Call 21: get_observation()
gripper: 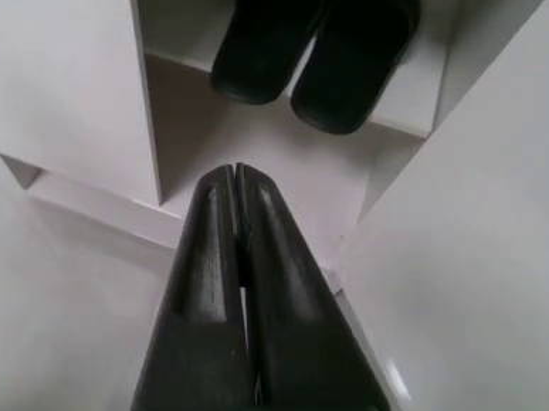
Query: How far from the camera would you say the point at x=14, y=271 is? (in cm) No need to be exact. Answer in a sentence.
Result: Looking through the camera, the point at x=14, y=271 is about 75 cm away.
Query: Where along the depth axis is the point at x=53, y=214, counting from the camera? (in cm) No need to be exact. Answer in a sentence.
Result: The point at x=53, y=214 has a depth from the camera of 79 cm.
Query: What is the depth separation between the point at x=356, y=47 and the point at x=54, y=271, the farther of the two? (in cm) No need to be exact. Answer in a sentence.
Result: The difference in camera distance, the point at x=54, y=271 minus the point at x=356, y=47, is 24 cm.
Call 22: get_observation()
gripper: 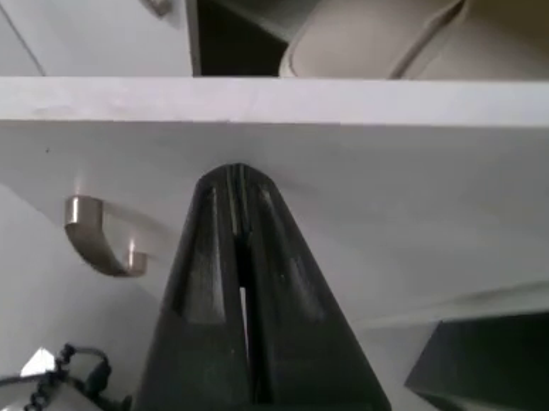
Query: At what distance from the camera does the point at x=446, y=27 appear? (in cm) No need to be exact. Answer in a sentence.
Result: Seen from the camera, the point at x=446, y=27 lies at a depth of 41 cm.
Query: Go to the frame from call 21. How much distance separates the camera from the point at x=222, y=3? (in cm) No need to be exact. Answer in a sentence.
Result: In camera coordinates, the point at x=222, y=3 has a depth of 56 cm.
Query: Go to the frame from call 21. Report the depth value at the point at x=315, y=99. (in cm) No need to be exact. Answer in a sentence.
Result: Measured from the camera, the point at x=315, y=99 is 49 cm away.
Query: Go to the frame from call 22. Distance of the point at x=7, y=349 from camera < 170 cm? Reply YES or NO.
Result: YES
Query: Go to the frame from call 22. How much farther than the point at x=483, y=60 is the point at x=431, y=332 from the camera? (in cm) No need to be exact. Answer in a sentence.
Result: Behind the point at x=483, y=60, at a greater camera distance, sits the point at x=431, y=332, by 53 cm.
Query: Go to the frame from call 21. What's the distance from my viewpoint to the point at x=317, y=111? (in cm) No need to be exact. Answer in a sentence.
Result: The depth of the point at x=317, y=111 is 49 cm.
